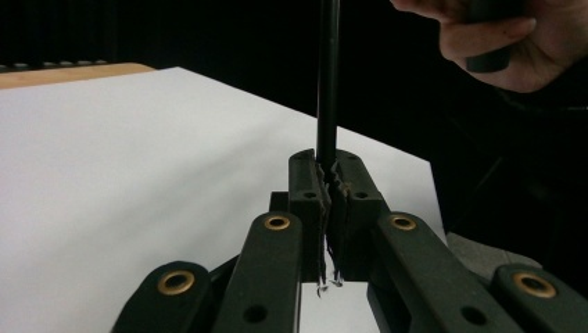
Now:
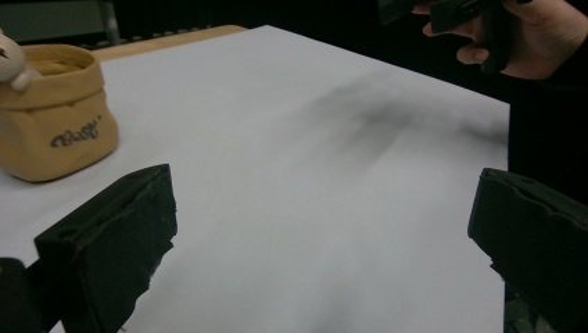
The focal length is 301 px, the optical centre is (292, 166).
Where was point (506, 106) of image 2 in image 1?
[426, 165]
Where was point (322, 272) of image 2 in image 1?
out of view
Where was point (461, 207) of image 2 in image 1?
hidden
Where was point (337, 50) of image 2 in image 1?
[257, 101]
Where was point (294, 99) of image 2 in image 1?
[204, 163]
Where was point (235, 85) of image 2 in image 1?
[123, 143]
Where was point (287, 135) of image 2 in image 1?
[190, 219]
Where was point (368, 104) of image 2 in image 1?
hidden
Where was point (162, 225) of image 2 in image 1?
on the gripper
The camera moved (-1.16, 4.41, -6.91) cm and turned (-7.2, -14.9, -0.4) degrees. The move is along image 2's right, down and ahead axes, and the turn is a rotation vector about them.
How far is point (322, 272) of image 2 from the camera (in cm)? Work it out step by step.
Same point in image 1: out of view, so can't triangulate
Estimated depth ~ 19.5 cm
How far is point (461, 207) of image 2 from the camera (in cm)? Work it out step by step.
Same point in image 1: hidden, so can't triangulate
Estimated depth ~ 26.9 cm
